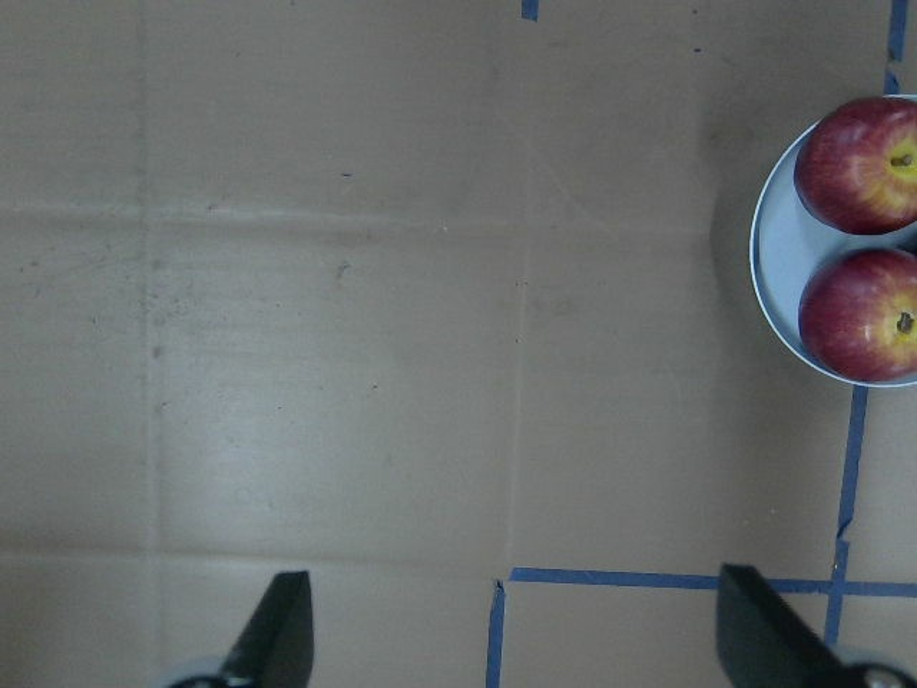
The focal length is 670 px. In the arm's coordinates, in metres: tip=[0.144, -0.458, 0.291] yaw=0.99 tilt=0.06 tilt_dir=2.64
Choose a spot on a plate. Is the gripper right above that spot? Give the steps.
Plate: at (791, 242)
Going straight down, the gripper lands at: (485, 410)
Offset right in the picture ≈ 0.201 m
Offset up in the picture ≈ 0.108 m
Picture right, in the arm's axes = (cos(yaw), sin(yaw)) = (cos(0.99), sin(0.99)) = (0.549, 0.836)
Picture up, in the arm's axes = (-sin(yaw), cos(yaw)) = (-0.836, 0.549)
Move = offset right * picture right + offset up * picture up = 0.201 * (0.549, 0.836) + 0.108 * (-0.836, 0.549) = (0.020, 0.227) m
New position = tip + move = (0.144, -0.458) + (0.020, 0.227) = (0.164, -0.231) m
Length of the move = sqrt(0.020^2 + 0.227^2) = 0.228 m
Lined up (within 0.02 m)? 0.228 >= 0.02, so no
